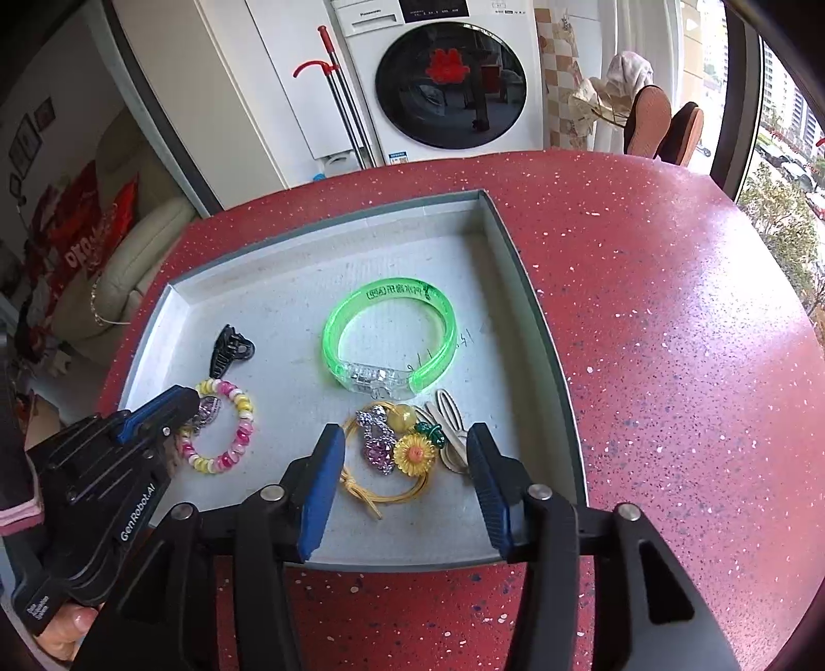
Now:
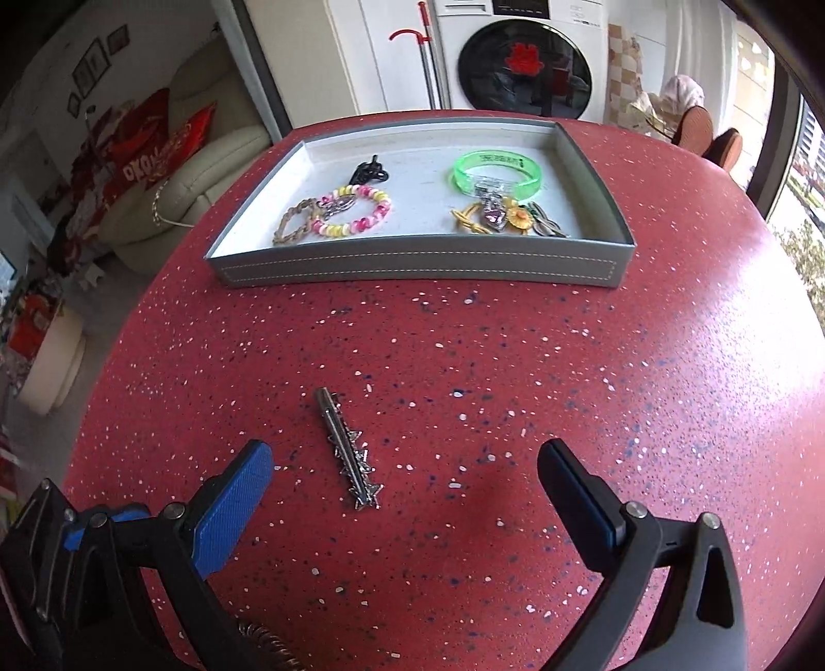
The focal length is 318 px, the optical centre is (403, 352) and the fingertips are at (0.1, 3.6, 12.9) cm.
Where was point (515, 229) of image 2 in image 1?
[407, 478]
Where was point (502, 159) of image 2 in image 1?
[399, 289]
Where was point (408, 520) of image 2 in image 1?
out of view
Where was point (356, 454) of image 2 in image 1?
out of view
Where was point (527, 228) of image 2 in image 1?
[426, 471]
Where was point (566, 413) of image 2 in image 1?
out of view
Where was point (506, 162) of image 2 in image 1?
[405, 293]
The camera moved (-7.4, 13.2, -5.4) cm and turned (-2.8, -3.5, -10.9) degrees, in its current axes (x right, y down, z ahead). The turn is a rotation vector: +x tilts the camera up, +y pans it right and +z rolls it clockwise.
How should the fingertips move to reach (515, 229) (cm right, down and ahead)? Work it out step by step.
Match in image 1: (407, 478)
Lens distortion: large, but it mostly cancels out here
Corrected for the turn = (407, 478) rotated by (2.8, 3.5, 10.9) degrees = (404, 461)
Parallax in y = 461 - 229 = 232 px
Pixels from centre = 461 - 352 = 109 px
Depth = (focal length * move down - pixels from centre * move ahead) / parallax = (318 * 13.2 - 109 * (-5.4)) / 232 = (4197.6 - (-588.6)) / 232 = 4786.2 / 232 = 20.6 cm
Right of the camera ≈ 8.0 cm
Down from the camera ≈ -8.8 cm
Offset = (right, down, depth) - fingertips = (8.0, -8.8, 20.6) - (0.1, 3.6, 12.9) = (7.9, -12.4, 7.7) cm
Between the fingers? no
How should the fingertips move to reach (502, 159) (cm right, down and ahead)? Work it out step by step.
Match in image 1: (399, 289)
Lens distortion: too large to triangulate
Depth ≈ 24.4 cm
Right of the camera ≈ 9.1 cm
Down from the camera ≈ -17.8 cm
Offset = (right, down, depth) - fingertips = (9.1, -17.8, 24.4) - (0.1, 3.6, 12.9) = (9.0, -21.4, 11.5) cm
Between the fingers? no
